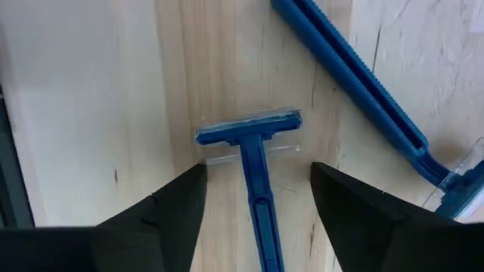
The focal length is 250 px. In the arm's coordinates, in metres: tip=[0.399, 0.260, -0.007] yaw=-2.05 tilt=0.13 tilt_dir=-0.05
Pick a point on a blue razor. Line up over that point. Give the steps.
Blue razor: pixel (253, 163)
Where the gripper would land: (264, 176)
Error right in the image ≈ -0.004 m
Error up in the image ≈ 0.012 m
Image right, in the arm's axes = (cos(yaw), sin(yaw)) = (cos(-2.05), sin(-2.05)) = (-0.461, -0.887)
Image up, in the arm's axes = (-sin(yaw), cos(yaw)) = (0.887, -0.461)
Move = error right · image right + error up · image up = -0.004 · (-0.461, -0.887) + 0.012 · (0.887, -0.461) = (0.012, -0.002) m
Target = tip + move = (0.399, 0.260) + (0.012, -0.002) = (0.411, 0.258) m
Length of the move = √(0.012² + (-0.002)²) = 0.012 m
Already lined up (within 0.02 m)? 0.012 < 0.02, so yes
